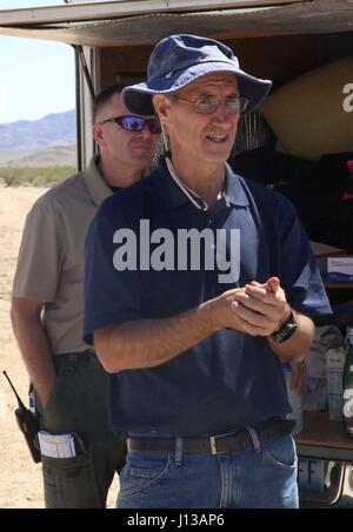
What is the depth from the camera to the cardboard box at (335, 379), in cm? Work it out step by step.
Opposite edges: (335, 348), (335, 420)
True span parallel to the image plane ≈ 26.9 cm
Span in pixels = 420 − 348 = 72 px
Focal length ≈ 920 px
Depth = focal length × true span ÷ span in pixels = 920 × 26.9 ÷ 72 = 343.7 cm
